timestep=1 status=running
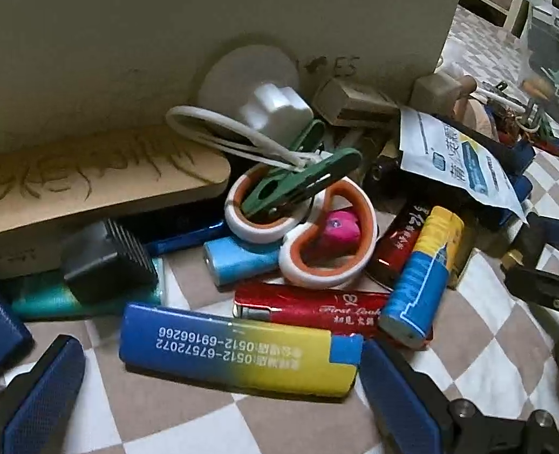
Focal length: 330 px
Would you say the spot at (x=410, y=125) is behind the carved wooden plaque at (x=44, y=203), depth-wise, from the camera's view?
yes

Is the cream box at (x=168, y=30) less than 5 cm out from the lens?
no

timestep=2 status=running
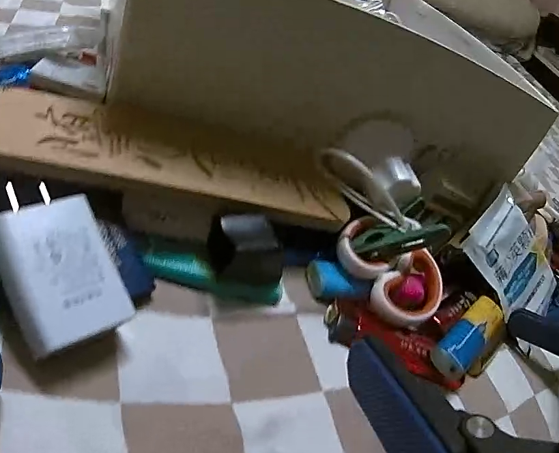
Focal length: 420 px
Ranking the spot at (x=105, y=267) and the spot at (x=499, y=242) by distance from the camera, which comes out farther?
the spot at (x=499, y=242)

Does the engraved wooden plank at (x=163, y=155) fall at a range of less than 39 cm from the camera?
yes

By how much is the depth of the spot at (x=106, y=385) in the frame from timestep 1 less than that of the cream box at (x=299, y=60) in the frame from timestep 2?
8.5 cm

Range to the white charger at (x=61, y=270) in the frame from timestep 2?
11.5 cm

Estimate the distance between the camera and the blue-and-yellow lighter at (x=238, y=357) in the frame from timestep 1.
9.7 cm

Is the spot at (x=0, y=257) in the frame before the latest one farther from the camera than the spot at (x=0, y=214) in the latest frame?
no

